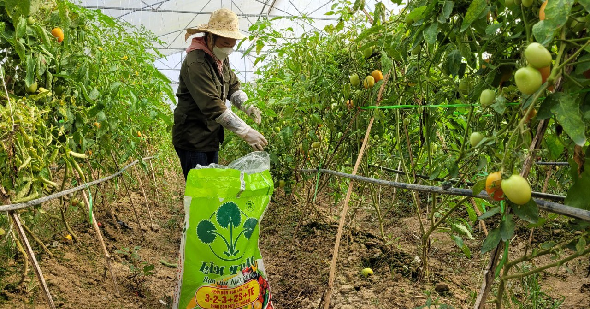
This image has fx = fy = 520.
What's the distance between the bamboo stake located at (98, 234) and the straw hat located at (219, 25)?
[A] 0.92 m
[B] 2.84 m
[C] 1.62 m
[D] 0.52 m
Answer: [C]
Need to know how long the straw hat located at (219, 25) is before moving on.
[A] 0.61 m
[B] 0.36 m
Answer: [B]
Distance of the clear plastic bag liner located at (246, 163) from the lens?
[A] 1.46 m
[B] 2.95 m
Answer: [B]
